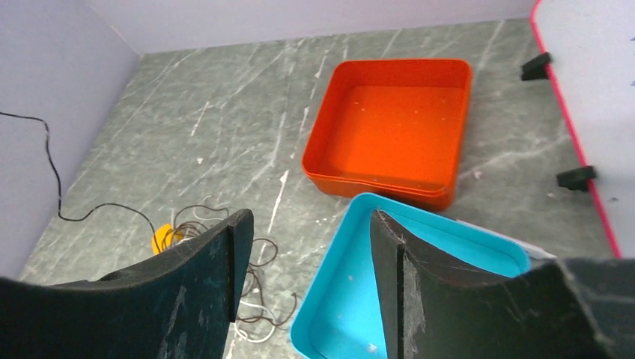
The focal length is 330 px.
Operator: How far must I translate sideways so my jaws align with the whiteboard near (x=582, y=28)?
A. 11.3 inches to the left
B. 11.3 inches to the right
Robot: B
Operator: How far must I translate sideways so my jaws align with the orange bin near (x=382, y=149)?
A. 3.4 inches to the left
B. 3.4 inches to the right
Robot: B
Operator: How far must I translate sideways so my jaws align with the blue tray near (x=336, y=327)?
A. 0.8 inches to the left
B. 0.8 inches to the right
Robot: B
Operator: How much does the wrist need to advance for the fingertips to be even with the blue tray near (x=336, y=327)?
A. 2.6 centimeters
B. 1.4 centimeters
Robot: A
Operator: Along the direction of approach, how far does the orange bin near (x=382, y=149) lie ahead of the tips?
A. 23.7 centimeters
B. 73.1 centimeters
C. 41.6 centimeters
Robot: A
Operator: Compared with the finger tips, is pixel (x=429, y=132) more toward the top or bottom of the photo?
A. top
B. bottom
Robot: A
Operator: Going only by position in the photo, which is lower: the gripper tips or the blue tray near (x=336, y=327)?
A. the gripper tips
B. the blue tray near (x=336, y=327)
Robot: B
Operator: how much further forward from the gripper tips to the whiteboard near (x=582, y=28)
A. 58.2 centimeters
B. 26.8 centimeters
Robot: B
